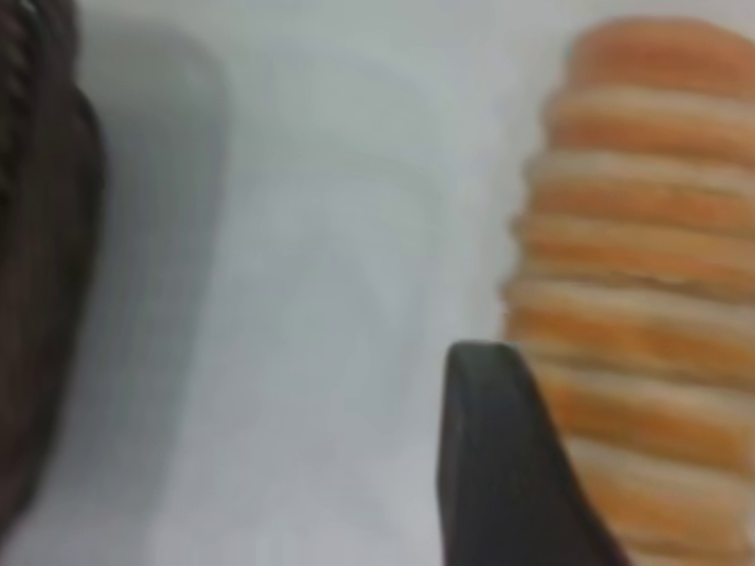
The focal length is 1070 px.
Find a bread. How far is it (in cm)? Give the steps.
Position in the image: (603, 186)
Endpoints: (652, 223), (660, 159)
Size in pixels = √((660 - 652)² + (223 - 159)²) = 64 px
Actual size ≈ 1.5 cm
Distance from the camera = focal length × actual size / size in pixels = 1070 × 1.5 / 64 = 25.1 cm
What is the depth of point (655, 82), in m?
0.243
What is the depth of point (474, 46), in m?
0.303
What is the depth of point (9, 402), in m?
0.260
